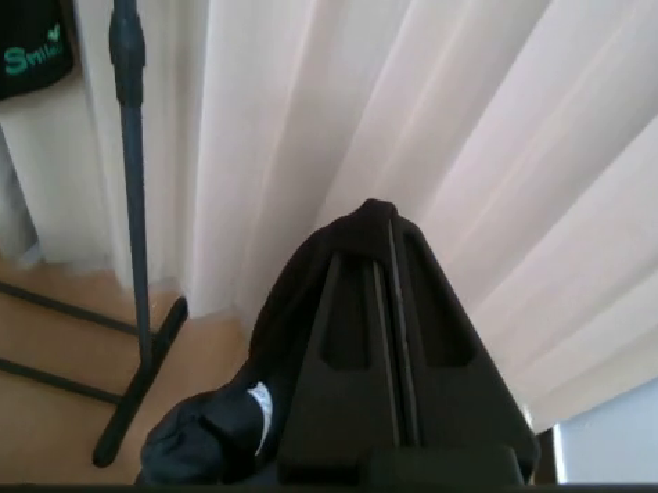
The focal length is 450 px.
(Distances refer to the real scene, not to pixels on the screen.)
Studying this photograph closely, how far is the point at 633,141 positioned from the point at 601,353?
0.526 metres

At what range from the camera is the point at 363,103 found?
2.099ft

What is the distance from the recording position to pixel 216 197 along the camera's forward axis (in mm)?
855

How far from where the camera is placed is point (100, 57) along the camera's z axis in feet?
2.257

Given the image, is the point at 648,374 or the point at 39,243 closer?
the point at 648,374

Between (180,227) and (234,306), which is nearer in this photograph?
(180,227)

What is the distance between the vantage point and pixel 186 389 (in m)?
1.073

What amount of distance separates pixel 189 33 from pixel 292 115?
19.7 centimetres

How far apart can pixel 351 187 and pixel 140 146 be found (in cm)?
34.5

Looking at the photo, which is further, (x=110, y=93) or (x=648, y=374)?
(x=648, y=374)

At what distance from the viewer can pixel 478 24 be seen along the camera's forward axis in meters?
0.562

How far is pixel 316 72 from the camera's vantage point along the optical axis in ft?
2.254

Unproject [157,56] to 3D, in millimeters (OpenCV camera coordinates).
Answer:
(-270, -300, 720)

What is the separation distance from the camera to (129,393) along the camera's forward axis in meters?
1.022

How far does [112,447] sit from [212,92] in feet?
2.477

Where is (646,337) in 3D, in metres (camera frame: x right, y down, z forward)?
(0.625, 0.179, 0.864)

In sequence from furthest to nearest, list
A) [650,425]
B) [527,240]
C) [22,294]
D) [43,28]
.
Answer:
[22,294]
[650,425]
[527,240]
[43,28]

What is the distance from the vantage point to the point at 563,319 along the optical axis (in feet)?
2.841

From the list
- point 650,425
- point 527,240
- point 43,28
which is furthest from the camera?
point 650,425

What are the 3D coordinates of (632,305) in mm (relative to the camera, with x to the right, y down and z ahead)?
(544, 105, 788)

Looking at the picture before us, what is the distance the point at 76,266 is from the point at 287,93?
0.798 meters

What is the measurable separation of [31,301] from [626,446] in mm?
1403

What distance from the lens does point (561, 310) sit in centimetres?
85.3
